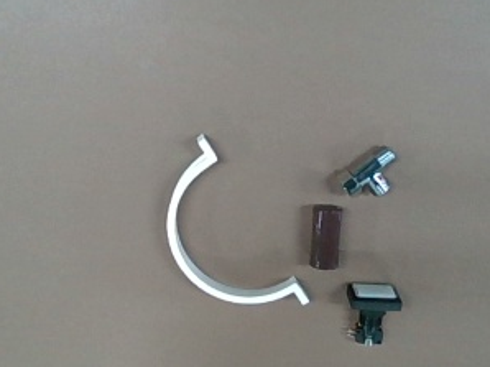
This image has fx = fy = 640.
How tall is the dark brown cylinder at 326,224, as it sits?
25 millimetres.
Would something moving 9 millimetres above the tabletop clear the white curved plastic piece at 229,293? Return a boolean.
False
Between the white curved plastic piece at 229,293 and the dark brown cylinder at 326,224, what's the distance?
121 millimetres.
